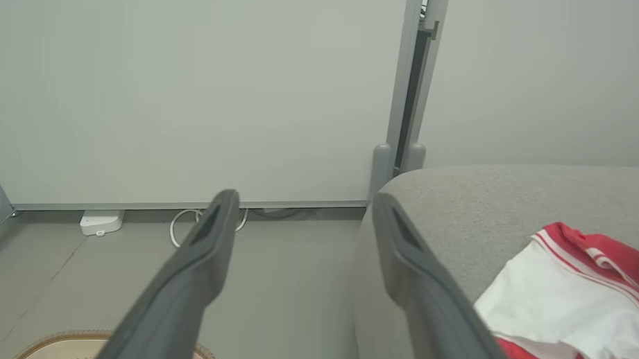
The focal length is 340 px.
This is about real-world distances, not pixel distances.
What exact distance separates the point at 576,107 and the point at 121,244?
1.110m

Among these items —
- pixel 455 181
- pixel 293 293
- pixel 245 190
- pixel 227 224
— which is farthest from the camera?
pixel 245 190

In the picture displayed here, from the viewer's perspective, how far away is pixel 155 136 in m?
0.738

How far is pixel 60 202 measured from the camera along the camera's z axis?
32.21 inches

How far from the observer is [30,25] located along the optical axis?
60.0 cm

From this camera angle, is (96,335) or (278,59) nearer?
(96,335)

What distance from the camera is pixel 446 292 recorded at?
71 mm

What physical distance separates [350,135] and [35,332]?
74.7 cm

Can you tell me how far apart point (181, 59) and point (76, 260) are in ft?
1.756

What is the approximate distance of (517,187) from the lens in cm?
42.7

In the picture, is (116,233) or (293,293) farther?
(116,233)

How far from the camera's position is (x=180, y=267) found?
2.95 inches

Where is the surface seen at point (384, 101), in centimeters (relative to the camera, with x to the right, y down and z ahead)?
(13.4, -16.6, 72.6)

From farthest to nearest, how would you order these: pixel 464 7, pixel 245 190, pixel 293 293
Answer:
pixel 245 190, pixel 293 293, pixel 464 7

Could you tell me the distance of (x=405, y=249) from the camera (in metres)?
0.081

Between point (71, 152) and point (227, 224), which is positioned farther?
point (71, 152)

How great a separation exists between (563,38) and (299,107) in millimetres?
539

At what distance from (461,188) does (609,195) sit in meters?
0.172

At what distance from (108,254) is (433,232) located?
764 millimetres

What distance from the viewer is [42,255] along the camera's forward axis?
77.1 centimetres

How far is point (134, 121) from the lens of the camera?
2.348 ft

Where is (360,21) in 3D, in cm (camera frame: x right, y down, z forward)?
(7.5, -29.7, 63.8)

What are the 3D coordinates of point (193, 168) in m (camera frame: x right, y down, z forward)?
(-0.301, -0.025, 0.787)
